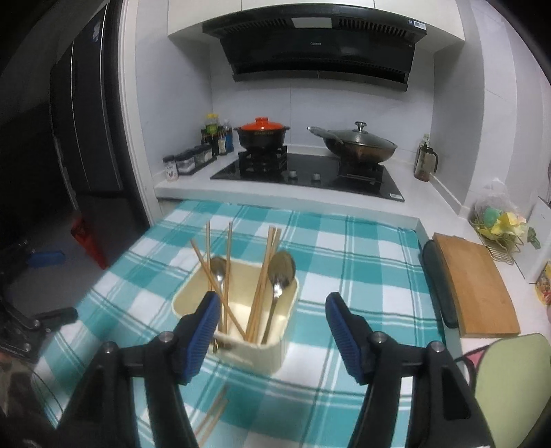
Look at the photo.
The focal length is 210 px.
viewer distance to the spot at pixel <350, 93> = 0.840 m.
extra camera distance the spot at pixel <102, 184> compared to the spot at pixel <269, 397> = 0.578 m.
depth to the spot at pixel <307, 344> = 0.335 m.
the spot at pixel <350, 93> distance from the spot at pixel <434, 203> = 0.677 m.
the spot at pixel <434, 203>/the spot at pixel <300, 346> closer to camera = The spot at pixel <300, 346>.
